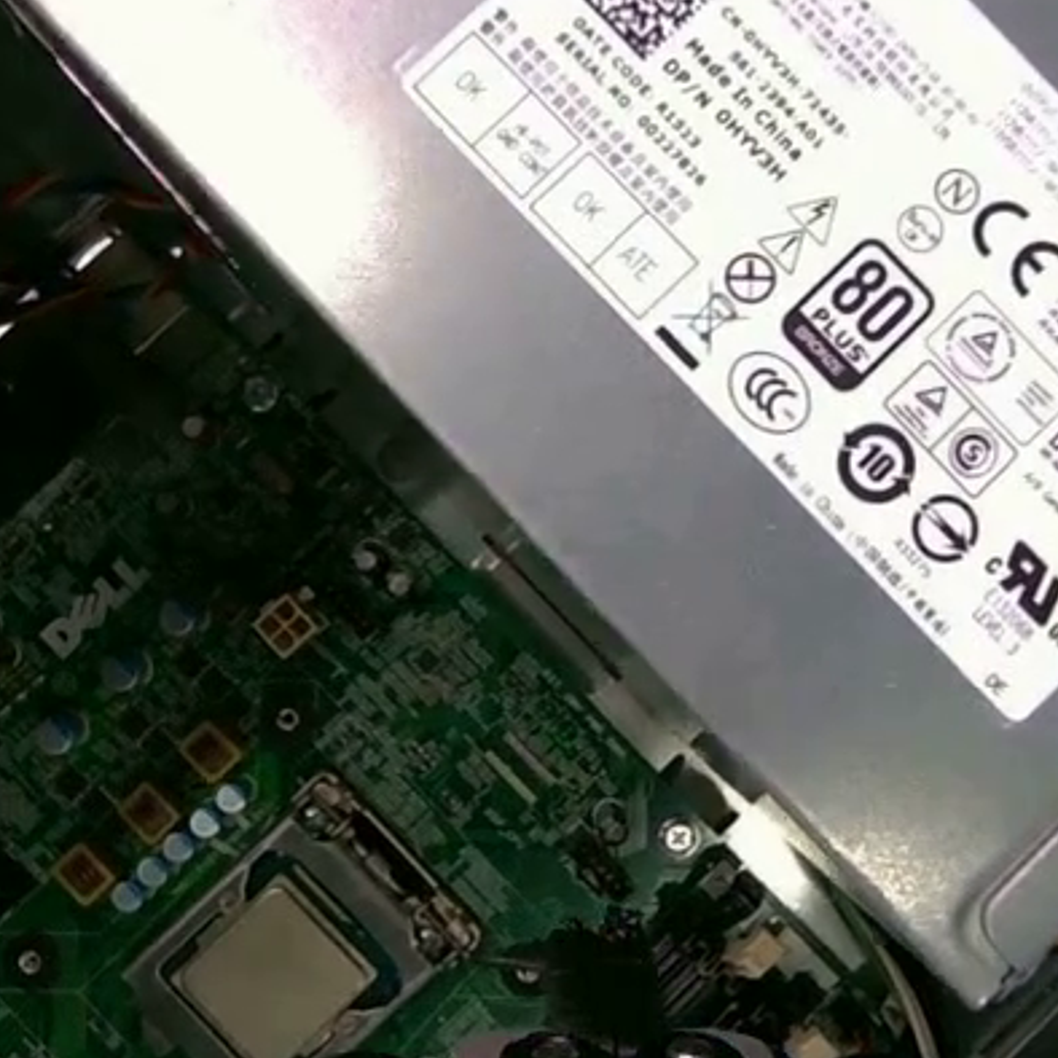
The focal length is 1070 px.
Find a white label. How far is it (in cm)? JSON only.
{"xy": [852, 275], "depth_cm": 9.4}
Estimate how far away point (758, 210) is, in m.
0.094
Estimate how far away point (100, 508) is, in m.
0.231
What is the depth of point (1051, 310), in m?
0.095
